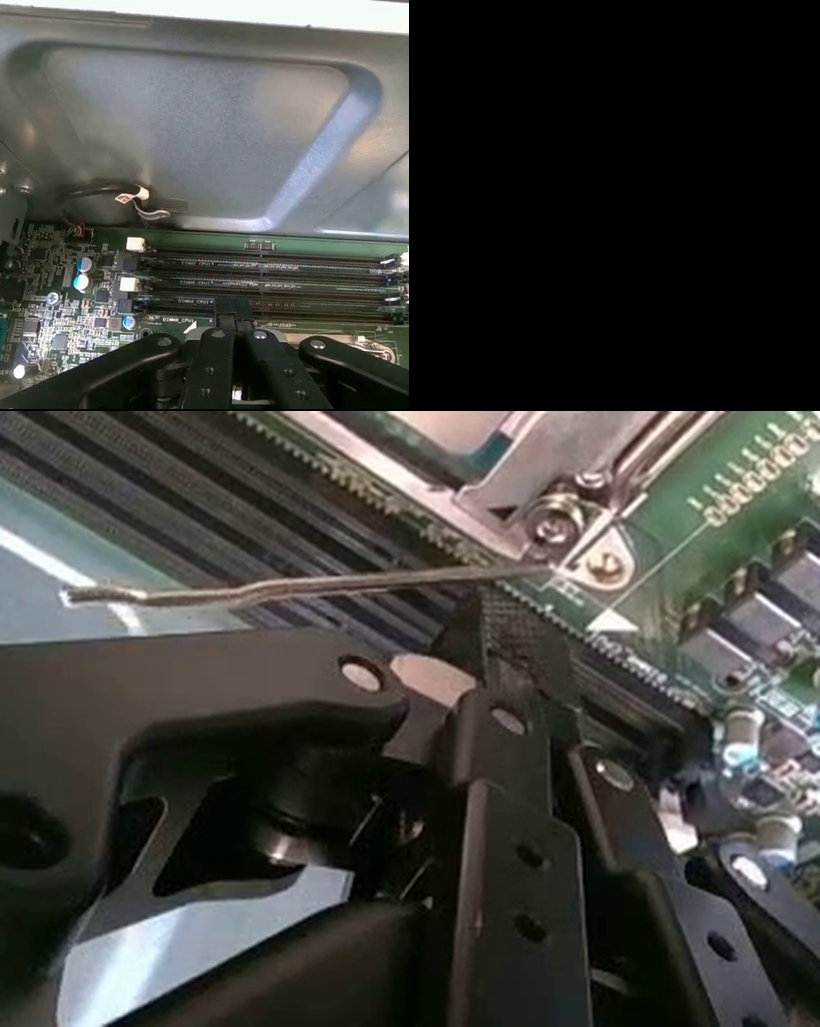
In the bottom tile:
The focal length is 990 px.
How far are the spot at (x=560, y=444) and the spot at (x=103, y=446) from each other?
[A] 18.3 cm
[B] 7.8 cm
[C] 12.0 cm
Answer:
B
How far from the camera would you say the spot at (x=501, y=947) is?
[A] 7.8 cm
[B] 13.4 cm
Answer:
A
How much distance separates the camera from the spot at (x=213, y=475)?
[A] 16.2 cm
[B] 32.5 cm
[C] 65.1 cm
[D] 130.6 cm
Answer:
A
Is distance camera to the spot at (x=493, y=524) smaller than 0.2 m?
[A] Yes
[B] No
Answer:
A
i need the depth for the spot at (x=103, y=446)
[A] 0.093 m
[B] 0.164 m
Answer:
B
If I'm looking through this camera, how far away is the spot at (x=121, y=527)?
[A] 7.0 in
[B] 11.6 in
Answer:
A
